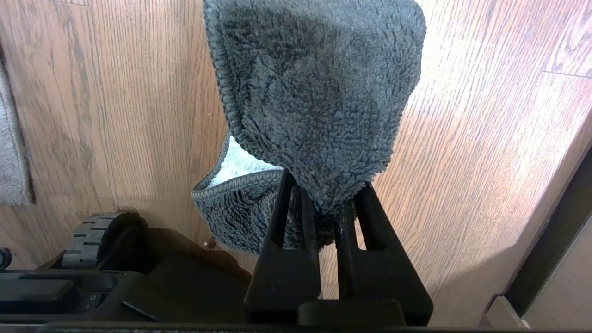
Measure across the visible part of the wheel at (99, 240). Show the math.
True span ~ 6.4 cm
Endpoints: (83, 220), (110, 252)
Span in pixels = sqrt((110 - 83)**2 + (252 - 220)**2) = 42 px
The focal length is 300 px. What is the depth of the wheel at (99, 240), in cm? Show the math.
Depth = focal length * true span / span in pixels = 300 * 6.4 / 42 = 45.7 cm
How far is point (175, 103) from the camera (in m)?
0.45
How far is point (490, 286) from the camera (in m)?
0.57
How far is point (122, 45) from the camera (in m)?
0.42
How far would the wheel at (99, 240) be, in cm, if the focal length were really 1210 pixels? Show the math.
Depth = focal length * true span / span in pixels = 1210 * 6.4 / 42 = 184.4 cm
